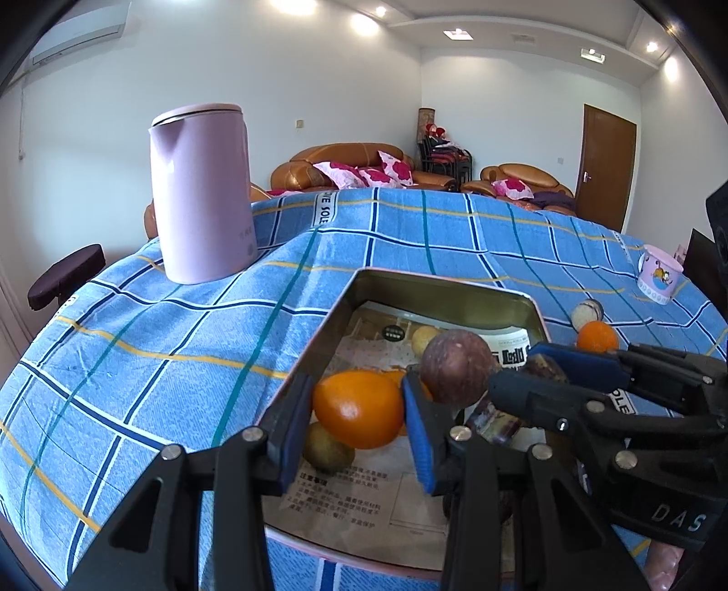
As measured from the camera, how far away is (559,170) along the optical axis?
9.107 ft

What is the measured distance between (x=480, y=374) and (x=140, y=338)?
0.28m

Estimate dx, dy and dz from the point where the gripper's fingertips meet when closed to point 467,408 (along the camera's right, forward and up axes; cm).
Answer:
(6.7, 2.1, -2.4)

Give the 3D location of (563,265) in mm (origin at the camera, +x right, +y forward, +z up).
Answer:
(333, 352, 73)

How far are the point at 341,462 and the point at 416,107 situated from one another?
4.78 meters

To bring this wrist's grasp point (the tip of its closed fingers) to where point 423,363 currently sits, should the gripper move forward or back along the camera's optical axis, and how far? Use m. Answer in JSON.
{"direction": "forward", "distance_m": 0.029}

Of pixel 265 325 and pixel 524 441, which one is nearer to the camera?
pixel 524 441

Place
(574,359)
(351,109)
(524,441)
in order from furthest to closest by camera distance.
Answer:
(351,109)
(524,441)
(574,359)

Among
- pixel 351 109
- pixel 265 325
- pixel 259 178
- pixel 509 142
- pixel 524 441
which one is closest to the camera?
pixel 524 441

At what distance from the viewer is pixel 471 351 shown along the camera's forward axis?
146 mm

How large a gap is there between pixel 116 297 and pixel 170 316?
0.325ft

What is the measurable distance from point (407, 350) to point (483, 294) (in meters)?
0.08

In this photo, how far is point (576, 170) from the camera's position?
8.588ft

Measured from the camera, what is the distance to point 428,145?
3.39m

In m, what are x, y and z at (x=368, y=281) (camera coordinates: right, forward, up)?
(0.010, 0.235, 0.026)

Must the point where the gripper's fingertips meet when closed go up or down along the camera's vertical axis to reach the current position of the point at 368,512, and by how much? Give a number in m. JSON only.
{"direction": "down", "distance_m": 0.066}

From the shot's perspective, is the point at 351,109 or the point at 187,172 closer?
the point at 187,172

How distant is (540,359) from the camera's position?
0.10 metres

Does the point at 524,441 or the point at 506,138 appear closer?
the point at 524,441

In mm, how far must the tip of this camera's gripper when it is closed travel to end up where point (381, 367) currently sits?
71

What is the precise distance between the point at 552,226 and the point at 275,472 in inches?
20.59

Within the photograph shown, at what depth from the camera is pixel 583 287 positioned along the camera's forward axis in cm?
30.1

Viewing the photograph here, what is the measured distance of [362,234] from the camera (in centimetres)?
35.9

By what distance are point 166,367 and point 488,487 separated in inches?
9.01

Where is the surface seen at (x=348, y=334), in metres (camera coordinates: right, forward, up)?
(-0.006, 0.226, -0.019)

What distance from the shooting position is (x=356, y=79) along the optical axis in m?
2.44

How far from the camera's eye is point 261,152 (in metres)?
2.08
